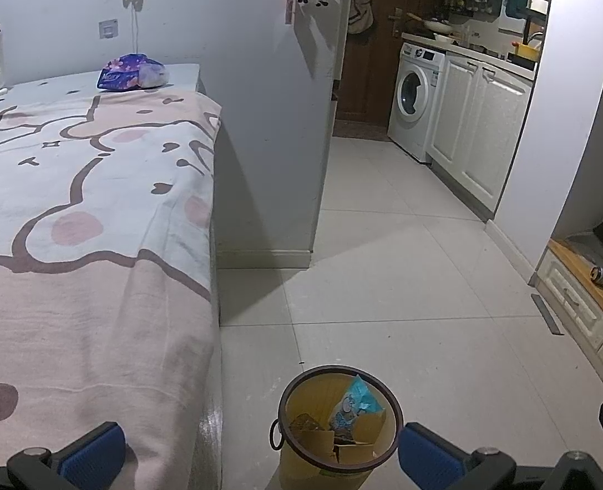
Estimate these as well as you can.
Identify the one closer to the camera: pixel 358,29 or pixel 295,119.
pixel 295,119

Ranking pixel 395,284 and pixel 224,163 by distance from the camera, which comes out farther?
pixel 395,284

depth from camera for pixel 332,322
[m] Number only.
1.34

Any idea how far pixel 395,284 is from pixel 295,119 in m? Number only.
0.72

